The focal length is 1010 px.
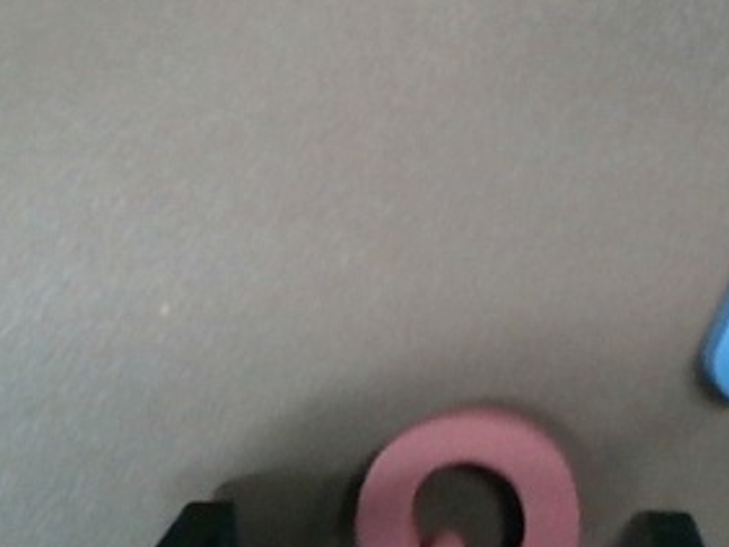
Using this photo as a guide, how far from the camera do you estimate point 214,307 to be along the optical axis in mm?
156

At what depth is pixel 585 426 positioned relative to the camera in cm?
15.0

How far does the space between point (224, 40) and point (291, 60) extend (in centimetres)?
1.1

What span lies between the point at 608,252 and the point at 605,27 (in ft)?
0.109

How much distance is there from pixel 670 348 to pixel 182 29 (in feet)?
0.285

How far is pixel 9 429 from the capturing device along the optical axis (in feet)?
0.537

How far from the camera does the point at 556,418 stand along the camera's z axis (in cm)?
15.0

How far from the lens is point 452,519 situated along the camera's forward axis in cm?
15.4

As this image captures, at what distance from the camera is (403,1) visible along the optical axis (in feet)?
0.481

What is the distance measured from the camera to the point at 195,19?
152 millimetres

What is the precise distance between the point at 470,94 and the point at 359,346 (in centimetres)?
4.1

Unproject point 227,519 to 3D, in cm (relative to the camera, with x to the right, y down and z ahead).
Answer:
(-2.0, 3.7, 15.7)

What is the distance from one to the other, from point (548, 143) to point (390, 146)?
23mm

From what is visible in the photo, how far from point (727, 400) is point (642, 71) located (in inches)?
1.99

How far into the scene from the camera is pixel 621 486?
0.150 m

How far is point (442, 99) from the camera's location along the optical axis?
14.7 centimetres

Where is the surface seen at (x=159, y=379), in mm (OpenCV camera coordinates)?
(-30, 16, 159)

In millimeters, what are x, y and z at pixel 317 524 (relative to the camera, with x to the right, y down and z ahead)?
(-7, 38, 158)
